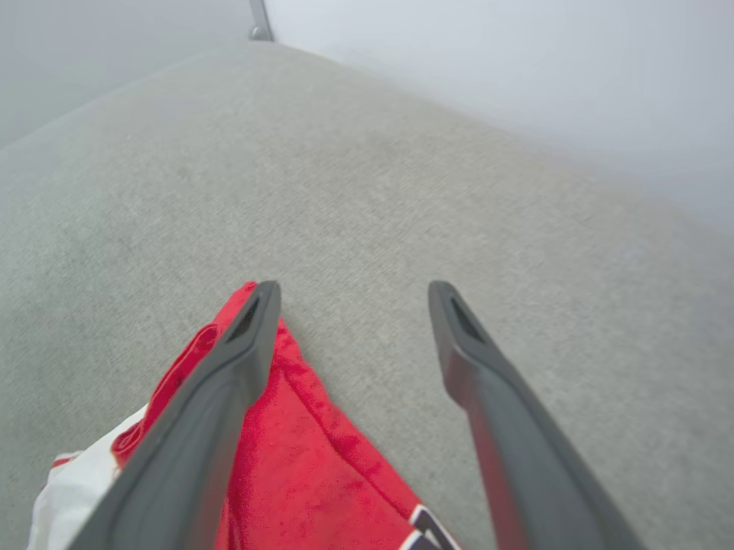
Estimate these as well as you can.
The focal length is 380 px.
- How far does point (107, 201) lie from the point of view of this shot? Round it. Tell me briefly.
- Looks like 33 centimetres.
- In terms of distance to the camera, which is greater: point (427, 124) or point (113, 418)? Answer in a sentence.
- It would be point (427, 124).
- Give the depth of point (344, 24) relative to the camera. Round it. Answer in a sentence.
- That's 72 centimetres.
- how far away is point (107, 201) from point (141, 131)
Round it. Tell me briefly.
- About 12 centimetres apart.
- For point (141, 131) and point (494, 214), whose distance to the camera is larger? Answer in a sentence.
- The farther one is point (141, 131).
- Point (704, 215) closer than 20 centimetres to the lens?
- no
